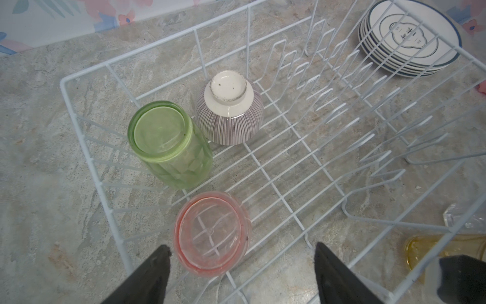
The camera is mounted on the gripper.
- Relative to the green tumbler, is the dish rack @ [367, 141] farther from or closer to the camera?
- farther
- Direction check: does moving the dish rack @ [367, 141] to the green tumbler mean going left or right in the image?
- left
- What direction should the gripper shift laterally to get closer to the striped bowl @ [228, 131]?
- left
